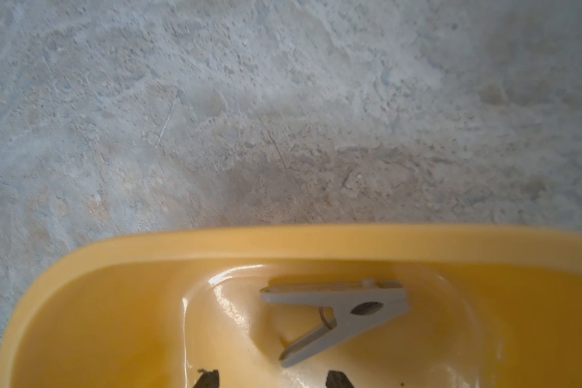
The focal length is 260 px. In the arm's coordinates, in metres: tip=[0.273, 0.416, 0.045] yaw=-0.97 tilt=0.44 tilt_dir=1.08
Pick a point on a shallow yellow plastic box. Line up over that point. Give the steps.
Shallow yellow plastic box: pixel (515, 362)
Going straight down, the gripper lands at: (283, 353)
Error right in the picture ≈ 0.082 m
Error up in the picture ≈ 0.009 m (measured parallel to the ground, though from here the point appears below the landing spot)
Picture right, in the arm's axes = (cos(yaw), sin(yaw)) = (cos(-0.97), sin(-0.97)) = (0.565, -0.825)
Picture up, in the arm's axes = (-sin(yaw), cos(yaw)) = (0.825, 0.565)
Move = error right × picture right + error up × picture up = 0.082 × (0.565, -0.825) + 0.009 × (0.825, 0.565) = (0.054, -0.063) m
Target = tip + move = (0.273, 0.416) + (0.054, -0.063) = (0.327, 0.353) m
Distance to move = √(0.054² + (-0.063)²) = 0.083 m
Lined up to begin with (within 0.02 m)? 0.083 ≥ 0.02, so no
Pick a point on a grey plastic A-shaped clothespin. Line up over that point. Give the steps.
Grey plastic A-shaped clothespin: pixel (367, 302)
Going straight down, the gripper lands at: (283, 353)
Error right in the picture ≈ 0.034 m
Error up in the picture ≈ 0.024 m
Picture right, in the arm's axes = (cos(yaw), sin(yaw)) = (cos(-0.97), sin(-0.97)) = (0.565, -0.825)
Picture up, in the arm's axes = (-sin(yaw), cos(yaw)) = (0.825, 0.565)
Move = error right × picture right + error up × picture up = 0.034 × (0.565, -0.825) + 0.024 × (0.825, 0.565) = (0.039, -0.014) m
Target = tip + move = (0.273, 0.416) + (0.039, -0.014) = (0.312, 0.402) m
Distance to move = √(0.039² + (-0.014)²) = 0.041 m
Lined up to begin with (within 0.02 m)? 0.041 ≥ 0.02, so no
